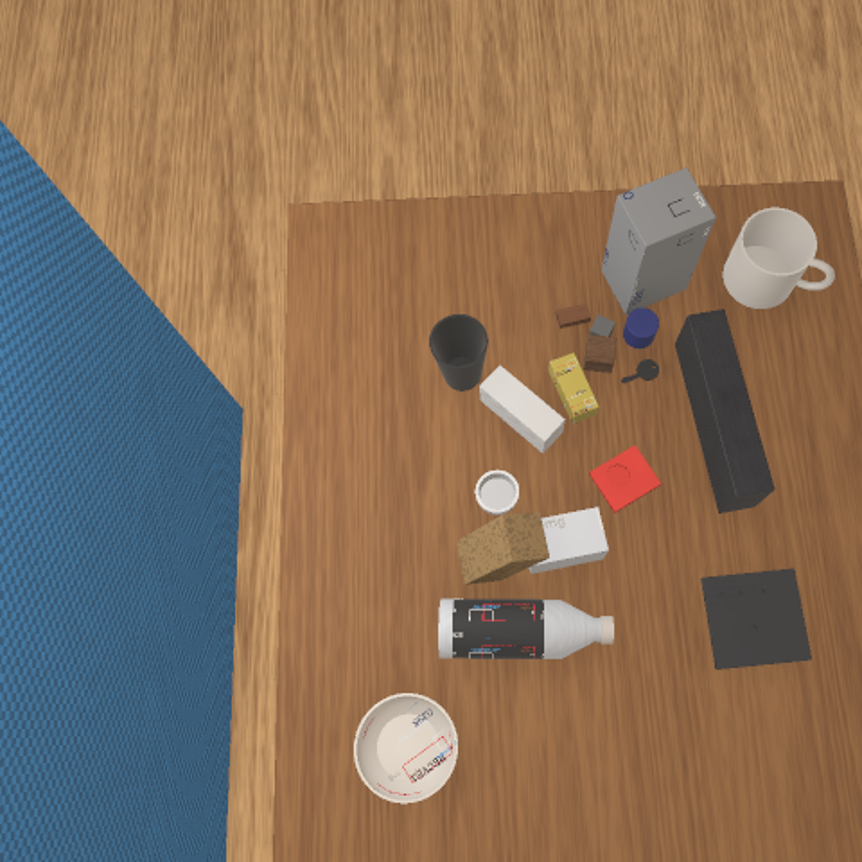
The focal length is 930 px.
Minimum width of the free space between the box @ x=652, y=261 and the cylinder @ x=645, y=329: 1.0 centimeters
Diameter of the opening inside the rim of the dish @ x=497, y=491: 4.4 centimeters
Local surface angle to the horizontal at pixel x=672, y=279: 90°
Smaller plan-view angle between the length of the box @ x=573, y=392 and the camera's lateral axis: 69°
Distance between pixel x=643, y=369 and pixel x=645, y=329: 5.2 centimeters
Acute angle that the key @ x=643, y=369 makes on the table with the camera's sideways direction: 42°
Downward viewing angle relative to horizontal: 72°
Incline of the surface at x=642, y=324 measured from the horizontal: 1°
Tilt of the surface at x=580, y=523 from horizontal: 0°
